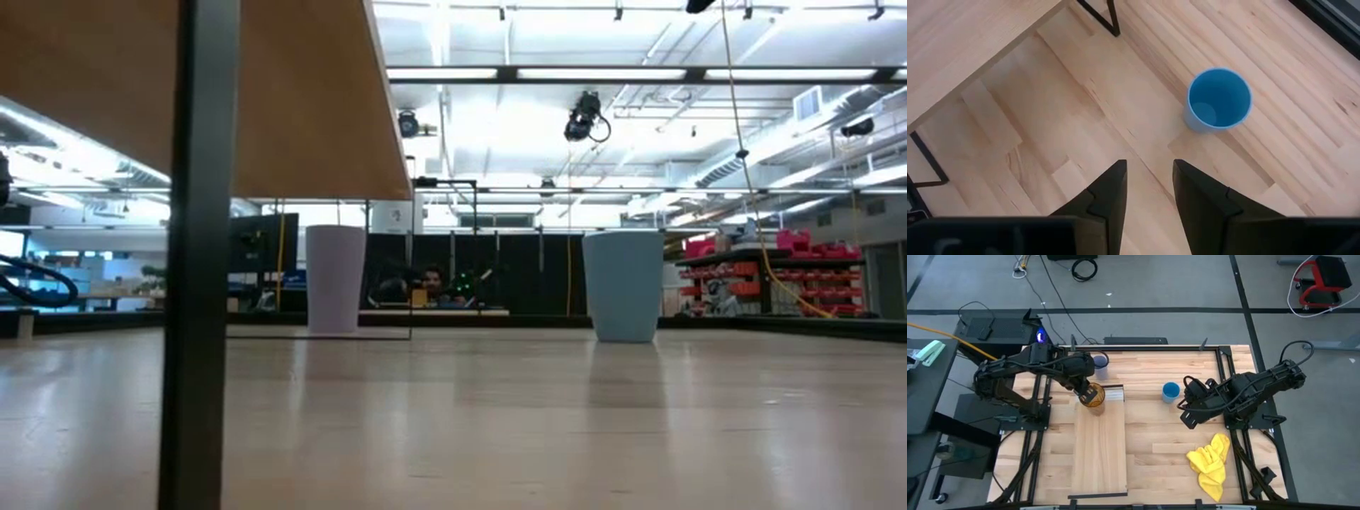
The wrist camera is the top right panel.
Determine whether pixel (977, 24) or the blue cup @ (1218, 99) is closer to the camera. pixel (977, 24)
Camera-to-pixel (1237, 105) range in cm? 30.8
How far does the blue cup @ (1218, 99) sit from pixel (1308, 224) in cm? 34.3
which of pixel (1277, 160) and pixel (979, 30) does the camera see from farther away pixel (1277, 160)
